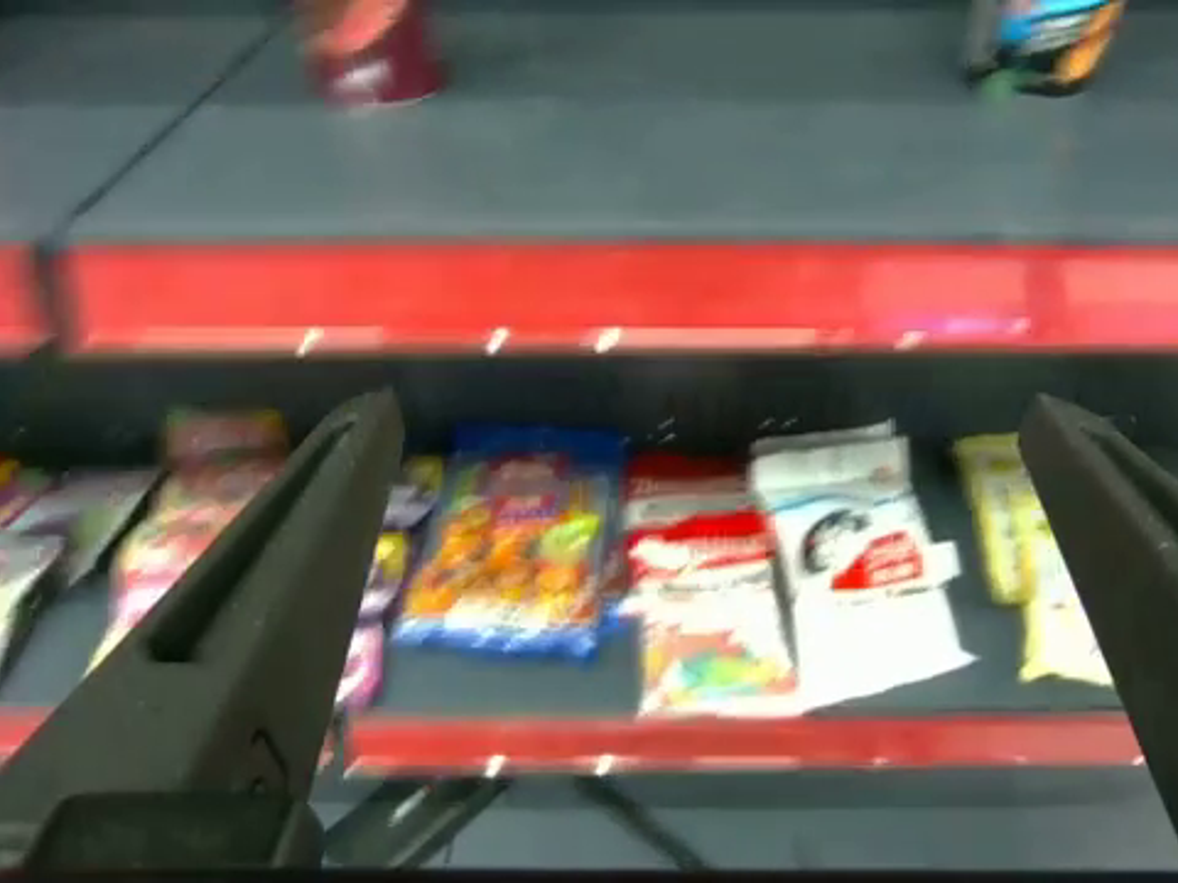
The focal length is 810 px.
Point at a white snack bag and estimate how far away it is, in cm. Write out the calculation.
Location: (867, 567)
Edges: (837, 445), (893, 686)
Size in the image = sqrt((893 - 837)**2 + (686 - 445)**2) = 247 px
True size ~ 21.1 cm
Depth = focal length * true size / size in the image = 810 * 21.1 / 247 = 69.2 cm
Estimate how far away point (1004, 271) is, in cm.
31.6
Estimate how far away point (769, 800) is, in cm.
96.0
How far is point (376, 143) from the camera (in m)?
0.385
